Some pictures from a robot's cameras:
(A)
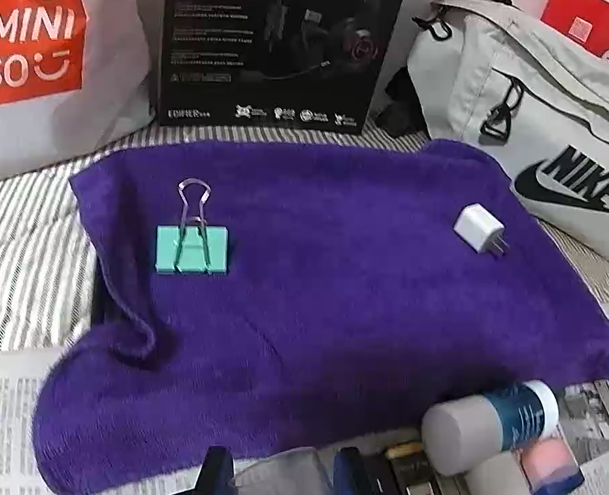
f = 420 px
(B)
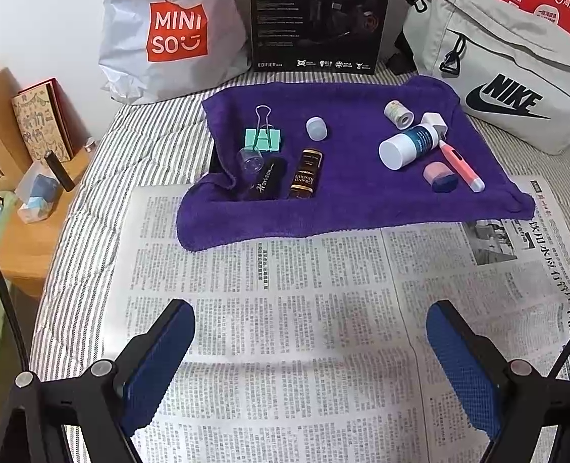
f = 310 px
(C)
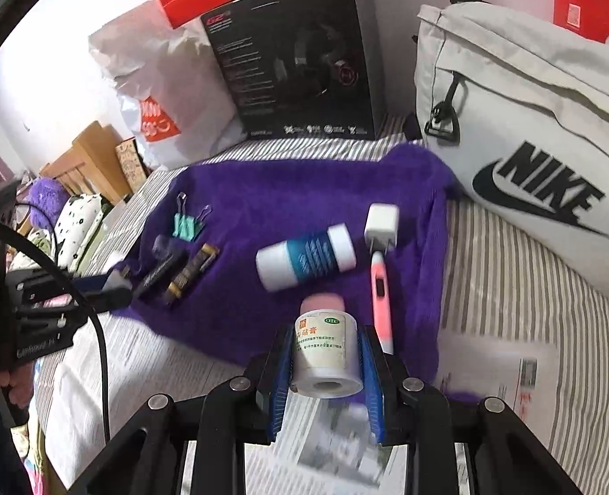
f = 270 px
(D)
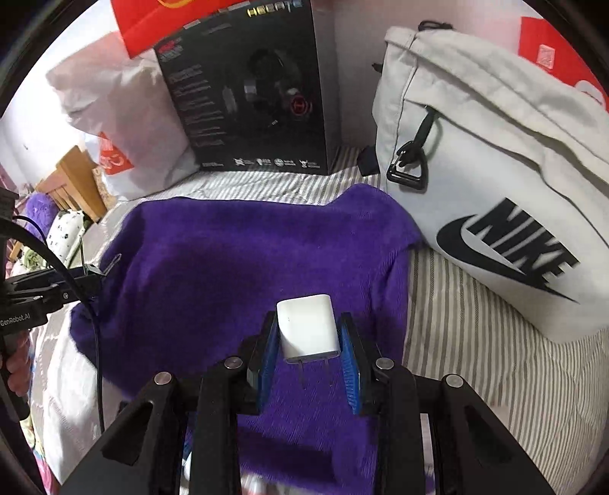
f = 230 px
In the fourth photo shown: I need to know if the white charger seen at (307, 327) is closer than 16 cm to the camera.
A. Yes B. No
A.
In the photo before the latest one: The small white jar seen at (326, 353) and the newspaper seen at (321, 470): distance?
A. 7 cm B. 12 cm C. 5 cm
B.
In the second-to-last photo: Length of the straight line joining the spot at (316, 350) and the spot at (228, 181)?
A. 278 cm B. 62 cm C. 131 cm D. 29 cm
D.
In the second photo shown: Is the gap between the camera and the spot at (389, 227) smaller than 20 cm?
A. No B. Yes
A.
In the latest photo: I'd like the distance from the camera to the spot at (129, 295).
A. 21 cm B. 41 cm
A.
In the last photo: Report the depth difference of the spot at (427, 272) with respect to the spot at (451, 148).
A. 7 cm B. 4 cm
A.
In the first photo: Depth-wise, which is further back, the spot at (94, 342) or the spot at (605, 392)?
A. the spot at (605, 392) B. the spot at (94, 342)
A.
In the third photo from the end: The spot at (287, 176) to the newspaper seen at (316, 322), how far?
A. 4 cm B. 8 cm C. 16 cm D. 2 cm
C.
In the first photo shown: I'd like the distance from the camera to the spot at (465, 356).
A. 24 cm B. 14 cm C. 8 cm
A.
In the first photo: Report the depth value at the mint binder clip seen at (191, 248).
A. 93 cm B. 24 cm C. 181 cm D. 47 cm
B.
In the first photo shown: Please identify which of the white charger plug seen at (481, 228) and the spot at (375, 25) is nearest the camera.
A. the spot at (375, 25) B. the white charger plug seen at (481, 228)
B.
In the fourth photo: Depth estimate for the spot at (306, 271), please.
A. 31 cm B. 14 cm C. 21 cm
C.
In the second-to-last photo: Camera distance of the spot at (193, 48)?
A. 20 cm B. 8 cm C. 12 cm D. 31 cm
D.
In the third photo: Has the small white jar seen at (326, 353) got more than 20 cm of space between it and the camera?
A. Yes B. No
B.
